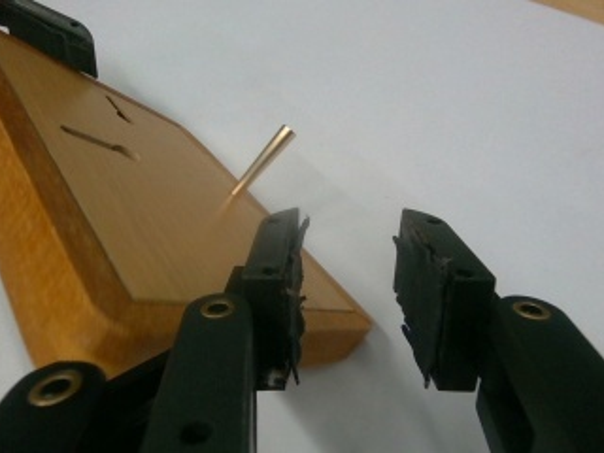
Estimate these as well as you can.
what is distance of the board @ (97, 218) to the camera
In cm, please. It's roughly 10.7 centimetres from the lens.
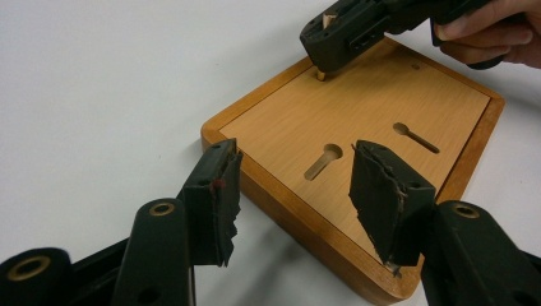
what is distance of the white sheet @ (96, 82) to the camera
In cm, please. It's roughly 18.2 centimetres from the lens.
